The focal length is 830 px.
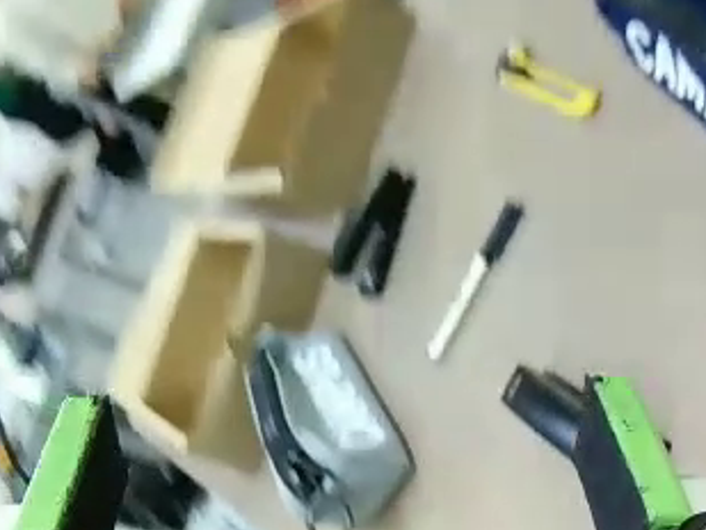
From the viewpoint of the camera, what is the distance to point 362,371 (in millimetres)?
730

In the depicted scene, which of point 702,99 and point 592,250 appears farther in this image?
point 592,250

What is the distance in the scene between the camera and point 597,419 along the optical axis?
0.129 meters

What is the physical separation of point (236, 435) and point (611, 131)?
463mm

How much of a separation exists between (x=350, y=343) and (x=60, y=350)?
1.928 metres

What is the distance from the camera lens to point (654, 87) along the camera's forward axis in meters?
0.549

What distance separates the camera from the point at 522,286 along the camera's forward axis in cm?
60.4

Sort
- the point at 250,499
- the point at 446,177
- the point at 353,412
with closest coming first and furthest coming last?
1. the point at 353,412
2. the point at 446,177
3. the point at 250,499

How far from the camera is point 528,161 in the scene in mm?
647

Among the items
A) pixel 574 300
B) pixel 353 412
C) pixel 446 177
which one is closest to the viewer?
pixel 574 300

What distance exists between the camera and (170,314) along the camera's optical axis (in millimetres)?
964

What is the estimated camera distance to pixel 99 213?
19.249 ft

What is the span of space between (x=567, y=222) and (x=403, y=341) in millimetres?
189

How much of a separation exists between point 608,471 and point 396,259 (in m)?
0.646

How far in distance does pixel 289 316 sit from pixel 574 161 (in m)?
0.340

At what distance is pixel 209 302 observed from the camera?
97.3 cm

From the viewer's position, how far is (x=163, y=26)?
2.141m

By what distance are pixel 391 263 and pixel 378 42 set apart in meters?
0.255

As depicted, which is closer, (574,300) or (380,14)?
(574,300)

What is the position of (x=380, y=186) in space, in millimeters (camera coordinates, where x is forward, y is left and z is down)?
(763, -25, -72)

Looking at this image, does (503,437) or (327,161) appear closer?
(503,437)

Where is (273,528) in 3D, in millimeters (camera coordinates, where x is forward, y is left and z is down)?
(773, 74, 254)

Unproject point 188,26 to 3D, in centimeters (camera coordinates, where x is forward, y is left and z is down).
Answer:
(194.2, 39.7, -57.7)
